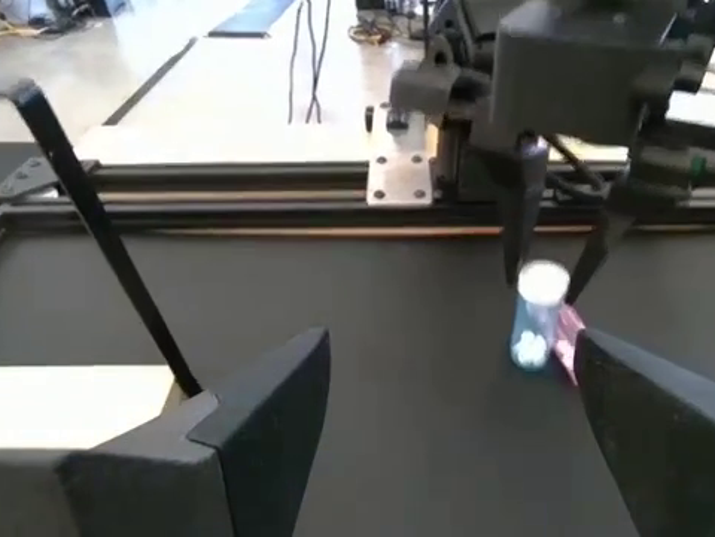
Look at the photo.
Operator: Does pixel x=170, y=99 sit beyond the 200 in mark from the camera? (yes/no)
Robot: no
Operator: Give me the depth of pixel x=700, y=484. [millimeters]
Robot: about 62 mm
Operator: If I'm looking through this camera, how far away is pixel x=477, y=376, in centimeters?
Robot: about 27.1 cm
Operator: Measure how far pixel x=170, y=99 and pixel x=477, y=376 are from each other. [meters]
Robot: about 2.874 m
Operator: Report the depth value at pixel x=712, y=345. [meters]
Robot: about 0.271 m
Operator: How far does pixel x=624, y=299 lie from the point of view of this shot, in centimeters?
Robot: about 30.5 cm
